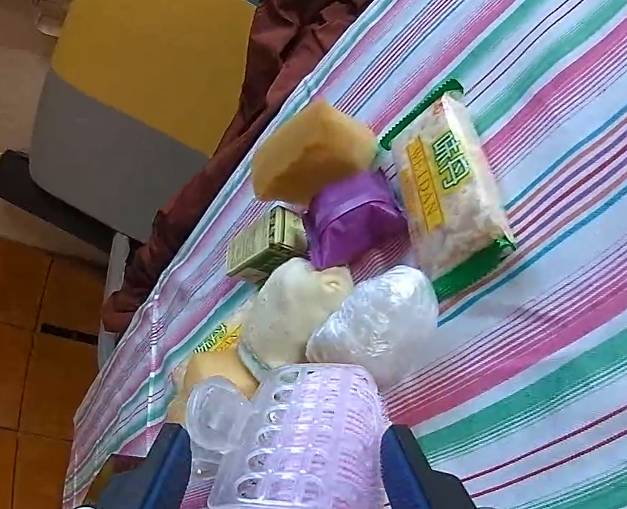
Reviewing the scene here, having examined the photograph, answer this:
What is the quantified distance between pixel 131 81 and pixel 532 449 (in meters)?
1.012

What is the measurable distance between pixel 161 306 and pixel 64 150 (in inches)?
29.87

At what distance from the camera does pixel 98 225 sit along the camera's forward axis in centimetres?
126.7

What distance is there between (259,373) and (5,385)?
1.352m

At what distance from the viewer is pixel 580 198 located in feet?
0.510

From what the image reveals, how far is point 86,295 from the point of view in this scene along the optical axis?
1.537 m

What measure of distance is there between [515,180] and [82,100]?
1.038 metres

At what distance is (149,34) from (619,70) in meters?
0.904

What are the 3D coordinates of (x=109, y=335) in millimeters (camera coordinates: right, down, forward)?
(-503, 189, 982)

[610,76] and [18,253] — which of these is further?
[18,253]

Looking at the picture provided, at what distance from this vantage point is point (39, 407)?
45.43 inches

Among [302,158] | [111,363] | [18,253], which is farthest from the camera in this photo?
[18,253]

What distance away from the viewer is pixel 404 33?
0.953ft

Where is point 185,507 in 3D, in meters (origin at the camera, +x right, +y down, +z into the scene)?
(-0.110, 0.217, 0.322)

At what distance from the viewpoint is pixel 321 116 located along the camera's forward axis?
0.797 feet

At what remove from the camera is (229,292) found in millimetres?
385

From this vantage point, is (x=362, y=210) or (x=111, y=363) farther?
(x=111, y=363)

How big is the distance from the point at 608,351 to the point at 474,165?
0.320 feet

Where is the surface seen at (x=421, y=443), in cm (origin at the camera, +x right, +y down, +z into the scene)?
(4.9, 8.3, 17.8)

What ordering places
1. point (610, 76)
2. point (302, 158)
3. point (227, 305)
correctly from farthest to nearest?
1. point (227, 305)
2. point (302, 158)
3. point (610, 76)

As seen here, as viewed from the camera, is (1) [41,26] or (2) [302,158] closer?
(2) [302,158]

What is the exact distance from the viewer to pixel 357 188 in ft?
0.780

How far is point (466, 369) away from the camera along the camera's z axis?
17.5 centimetres
